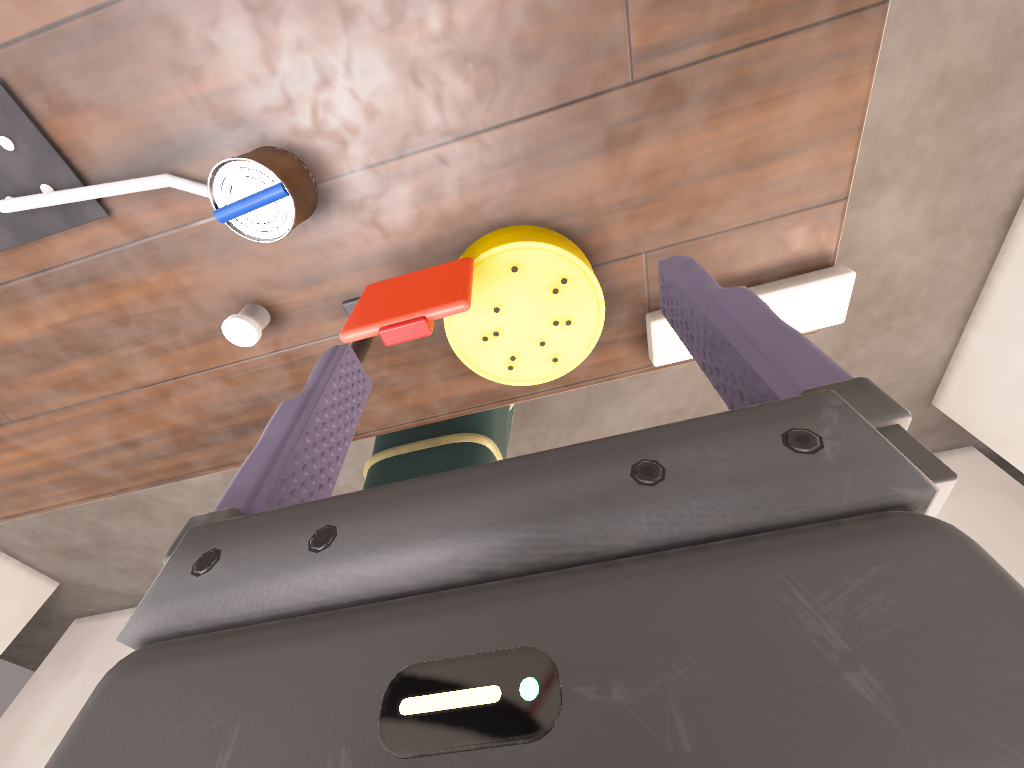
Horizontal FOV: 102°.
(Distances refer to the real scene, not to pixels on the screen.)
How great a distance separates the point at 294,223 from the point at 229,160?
5.5 centimetres

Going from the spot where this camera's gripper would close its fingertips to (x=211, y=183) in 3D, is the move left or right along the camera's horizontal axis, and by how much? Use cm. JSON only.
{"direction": "left", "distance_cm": 22.0}

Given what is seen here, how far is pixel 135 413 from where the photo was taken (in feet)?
1.653

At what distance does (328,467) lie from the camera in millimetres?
122

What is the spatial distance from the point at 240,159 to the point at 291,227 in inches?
2.06

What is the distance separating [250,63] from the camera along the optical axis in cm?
31.1

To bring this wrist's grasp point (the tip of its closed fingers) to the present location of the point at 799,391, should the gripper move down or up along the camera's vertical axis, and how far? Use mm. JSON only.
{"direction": "down", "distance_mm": 22}

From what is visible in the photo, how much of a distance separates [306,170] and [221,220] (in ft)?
0.262

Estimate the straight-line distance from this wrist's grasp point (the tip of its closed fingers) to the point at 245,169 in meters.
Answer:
0.284

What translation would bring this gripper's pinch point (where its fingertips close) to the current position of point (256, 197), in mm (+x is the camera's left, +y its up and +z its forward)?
(187, 118, 160)

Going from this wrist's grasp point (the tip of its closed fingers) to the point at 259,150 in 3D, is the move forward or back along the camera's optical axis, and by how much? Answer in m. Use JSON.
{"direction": "forward", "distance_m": 0.178}

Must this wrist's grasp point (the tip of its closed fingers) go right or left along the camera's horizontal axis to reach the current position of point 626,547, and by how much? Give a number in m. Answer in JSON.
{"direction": "right", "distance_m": 0.017}

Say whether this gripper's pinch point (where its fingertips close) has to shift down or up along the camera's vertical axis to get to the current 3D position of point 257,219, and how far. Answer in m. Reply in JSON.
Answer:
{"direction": "up", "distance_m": 0.109}

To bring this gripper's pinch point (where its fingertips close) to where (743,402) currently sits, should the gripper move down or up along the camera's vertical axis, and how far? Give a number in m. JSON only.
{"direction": "down", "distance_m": 0.025}

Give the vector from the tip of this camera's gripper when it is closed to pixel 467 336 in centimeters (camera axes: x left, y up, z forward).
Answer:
(4.0, 2.6, 25.8)

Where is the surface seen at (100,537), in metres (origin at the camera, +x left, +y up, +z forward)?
(1.813, -0.676, 1.843)

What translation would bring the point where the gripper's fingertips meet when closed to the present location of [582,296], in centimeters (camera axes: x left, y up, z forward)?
(-6.9, 6.1, 23.7)

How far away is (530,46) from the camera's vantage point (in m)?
0.312

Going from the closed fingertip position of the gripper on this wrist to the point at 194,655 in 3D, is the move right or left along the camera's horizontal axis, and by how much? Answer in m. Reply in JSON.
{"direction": "left", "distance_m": 0.038}

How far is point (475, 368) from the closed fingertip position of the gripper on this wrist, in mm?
281
